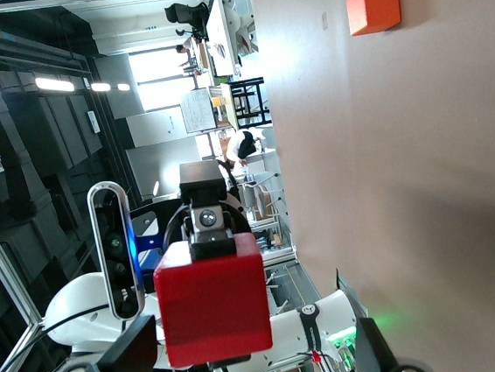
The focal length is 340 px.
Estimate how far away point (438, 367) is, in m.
0.546
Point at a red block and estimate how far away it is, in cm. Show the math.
Pixel: (212, 298)
Endpoints: (160, 307), (265, 290)
Size in the image = √((265 - 160)² + (307 - 290)²) = 106 px
Real size ≈ 5.4 cm
Depth = focal length × real size / size in the image = 340 × 5.4 / 106 = 17.3 cm
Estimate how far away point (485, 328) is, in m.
0.412
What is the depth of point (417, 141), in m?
0.455
